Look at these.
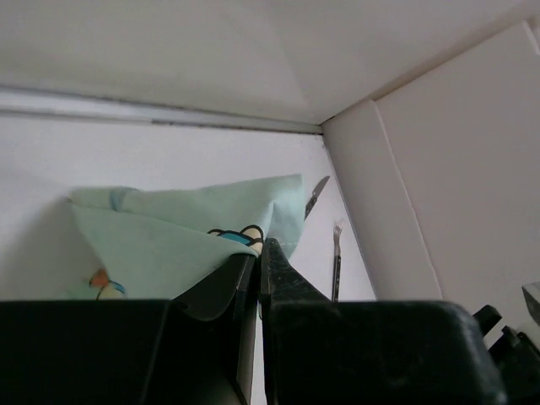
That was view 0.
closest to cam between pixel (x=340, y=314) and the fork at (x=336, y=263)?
Between pixel (x=340, y=314) and the fork at (x=336, y=263), the one more in the foreground is pixel (x=340, y=314).
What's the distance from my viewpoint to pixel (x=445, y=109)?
Pixel (x=445, y=109) is at a depth of 0.761 meters.
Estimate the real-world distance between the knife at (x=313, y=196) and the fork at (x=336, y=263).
The Euclidean distance from the knife at (x=313, y=196) to the fork at (x=336, y=263) measures 0.160 meters.
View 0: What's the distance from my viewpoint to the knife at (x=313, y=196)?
Relative to the camera, the knife at (x=313, y=196) sits at a depth of 0.758 meters.
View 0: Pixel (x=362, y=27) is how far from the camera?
The estimated depth of pixel (x=362, y=27) from the camera is 0.492 meters.
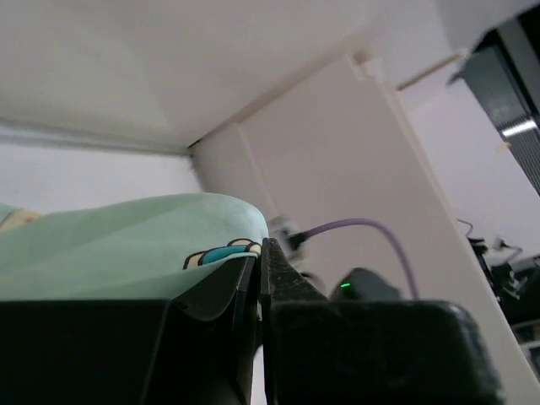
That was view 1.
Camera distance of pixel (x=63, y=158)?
From where the picture was taken, pixel (x=63, y=158) is about 0.537 meters away.
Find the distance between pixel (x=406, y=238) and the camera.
As far as I can tell, pixel (x=406, y=238) is 0.771 meters from the camera.
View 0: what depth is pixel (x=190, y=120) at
Relative to the camera, pixel (x=190, y=120) sits at a depth of 0.535 meters.
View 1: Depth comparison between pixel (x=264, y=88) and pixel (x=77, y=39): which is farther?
Of pixel (x=264, y=88) and pixel (x=77, y=39), the one with the larger depth is pixel (x=264, y=88).
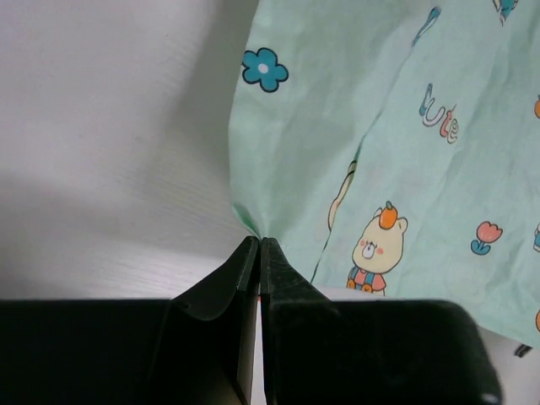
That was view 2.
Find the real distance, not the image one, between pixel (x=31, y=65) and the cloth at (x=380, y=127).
The cloth at (x=380, y=127) lies at a distance from pixel (x=31, y=65) of about 0.231 meters.
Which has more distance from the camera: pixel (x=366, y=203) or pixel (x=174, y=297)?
Of the pair pixel (x=174, y=297) and pixel (x=366, y=203), the one farther out is pixel (x=366, y=203).
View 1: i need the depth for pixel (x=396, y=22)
The camera is separated from pixel (x=396, y=22) by 0.774 meters.
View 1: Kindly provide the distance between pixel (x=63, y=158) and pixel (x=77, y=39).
The straight-line distance between pixel (x=63, y=158) and pixel (x=77, y=39) is 0.211 meters.
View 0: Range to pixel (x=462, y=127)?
The camera sees pixel (x=462, y=127) at a depth of 0.747 meters.
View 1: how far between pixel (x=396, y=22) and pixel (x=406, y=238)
Pixel (x=396, y=22) and pixel (x=406, y=238) sit about 0.511 meters from each other.
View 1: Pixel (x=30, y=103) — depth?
The depth at pixel (x=30, y=103) is 0.476 meters.
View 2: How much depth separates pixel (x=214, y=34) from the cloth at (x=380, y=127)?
From the viewpoint, the cloth at (x=380, y=127) is farther than pixel (x=214, y=34) by approximately 0.059 meters.
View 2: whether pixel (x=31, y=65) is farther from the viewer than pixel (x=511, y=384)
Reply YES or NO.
NO.
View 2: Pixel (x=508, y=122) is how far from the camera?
Measured from the camera, pixel (x=508, y=122) is 0.345 meters away.
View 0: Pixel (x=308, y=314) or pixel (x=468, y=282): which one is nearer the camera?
Comparing pixel (x=308, y=314) with pixel (x=468, y=282), the nearer to the camera is pixel (x=308, y=314).
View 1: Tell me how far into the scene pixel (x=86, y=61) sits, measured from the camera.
Pixel (x=86, y=61) lies at roughly 0.447 meters from the camera.
